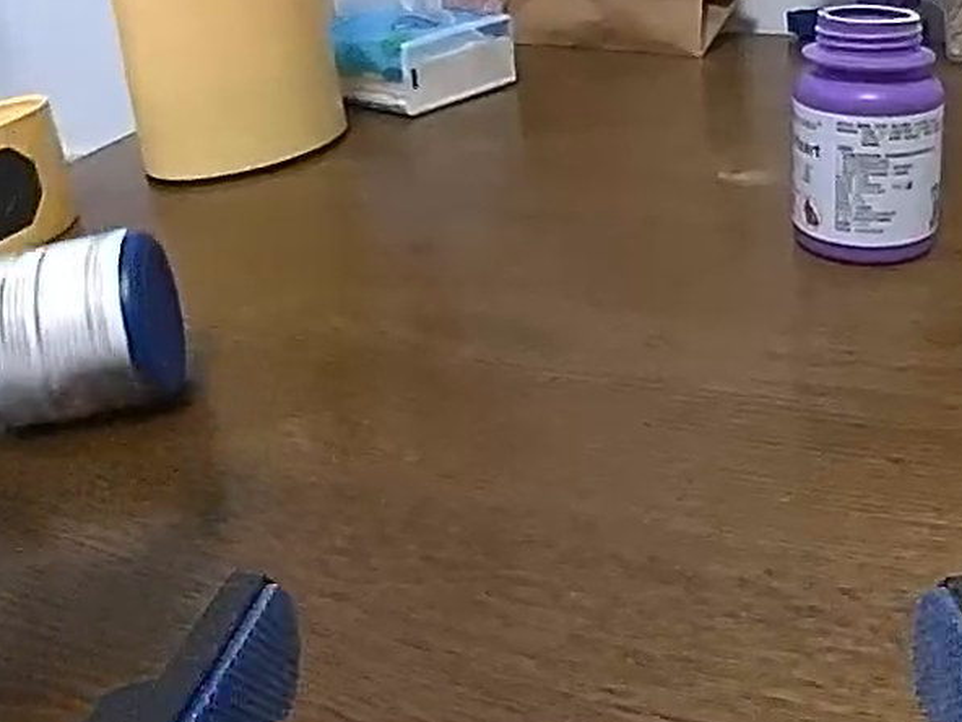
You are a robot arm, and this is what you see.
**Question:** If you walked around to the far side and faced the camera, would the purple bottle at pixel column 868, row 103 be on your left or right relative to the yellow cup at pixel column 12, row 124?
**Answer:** Left.

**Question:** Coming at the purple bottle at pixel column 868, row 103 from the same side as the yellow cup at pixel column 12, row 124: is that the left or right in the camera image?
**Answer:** Left.

